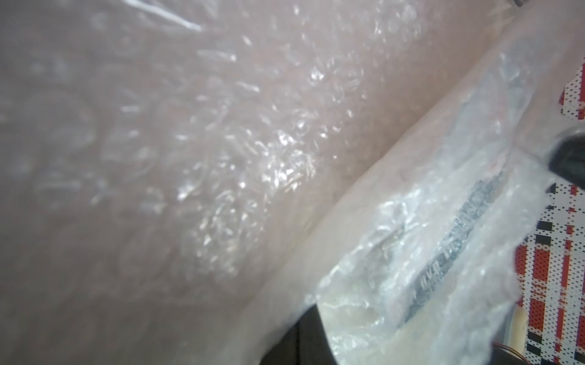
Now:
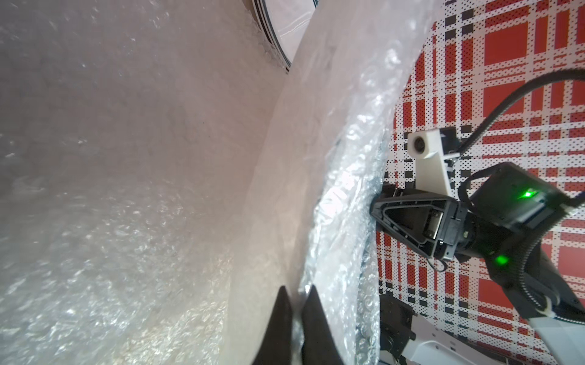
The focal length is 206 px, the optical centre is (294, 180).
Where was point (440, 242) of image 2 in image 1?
moved
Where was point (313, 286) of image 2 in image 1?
moved
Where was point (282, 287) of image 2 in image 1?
moved
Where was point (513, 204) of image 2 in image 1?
moved
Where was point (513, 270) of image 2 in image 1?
moved
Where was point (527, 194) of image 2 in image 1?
moved
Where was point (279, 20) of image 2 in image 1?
out of view
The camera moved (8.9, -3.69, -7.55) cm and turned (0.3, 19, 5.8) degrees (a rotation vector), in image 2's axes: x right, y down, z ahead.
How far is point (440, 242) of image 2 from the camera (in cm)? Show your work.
Match in image 1: it moved, so can't triangulate
Estimated depth ≈ 21.9 cm
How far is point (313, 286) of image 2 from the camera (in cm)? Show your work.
Match in image 1: it moved, so can't triangulate
Estimated depth ≈ 8.7 cm
